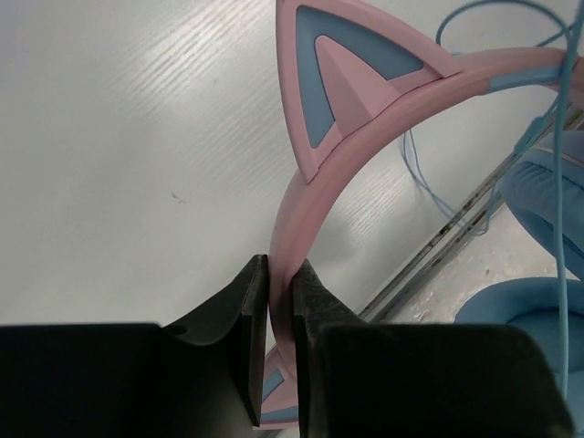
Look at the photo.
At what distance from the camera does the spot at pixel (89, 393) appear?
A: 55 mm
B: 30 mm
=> B
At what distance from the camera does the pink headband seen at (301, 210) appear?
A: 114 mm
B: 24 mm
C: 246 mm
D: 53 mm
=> A
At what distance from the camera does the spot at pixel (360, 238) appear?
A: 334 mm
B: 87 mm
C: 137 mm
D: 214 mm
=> A
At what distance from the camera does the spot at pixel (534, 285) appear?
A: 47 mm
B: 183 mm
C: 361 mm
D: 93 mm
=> B
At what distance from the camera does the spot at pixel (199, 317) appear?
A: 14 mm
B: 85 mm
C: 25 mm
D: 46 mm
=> B
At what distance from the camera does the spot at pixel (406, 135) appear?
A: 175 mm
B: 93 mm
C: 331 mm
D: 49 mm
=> C
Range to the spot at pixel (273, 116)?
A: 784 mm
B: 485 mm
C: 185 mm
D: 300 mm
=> D
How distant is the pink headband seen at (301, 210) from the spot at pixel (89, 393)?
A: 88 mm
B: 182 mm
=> A
